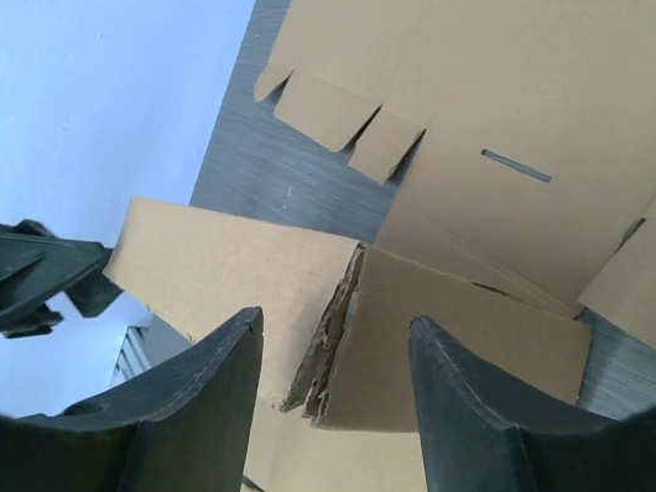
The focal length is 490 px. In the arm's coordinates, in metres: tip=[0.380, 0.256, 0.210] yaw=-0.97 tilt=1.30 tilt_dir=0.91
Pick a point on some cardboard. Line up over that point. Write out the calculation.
Cardboard: at (339, 299)
Going straight down, the gripper lands at: (356, 323)
Offset right in the picture: about 0.000 m
Offset up in the picture: about 0.007 m
Picture right, in the arm's axes = (cos(yaw), sin(yaw)) = (cos(-0.97), sin(-0.97)) = (0.565, -0.825)
Picture up, in the arm's axes = (-sin(yaw), cos(yaw)) = (0.825, 0.565)
Move = offset right * picture right + offset up * picture up = 0.000 * (0.565, -0.825) + 0.007 * (0.825, 0.565) = (0.006, 0.004) m
New position = tip + move = (0.380, 0.256) + (0.006, 0.004) = (0.386, 0.260) m
Distance to move = sqrt(0.006^2 + 0.004^2) = 0.007 m
Lined up before the move (within 0.02 m)? 0.007 < 0.02, so yes
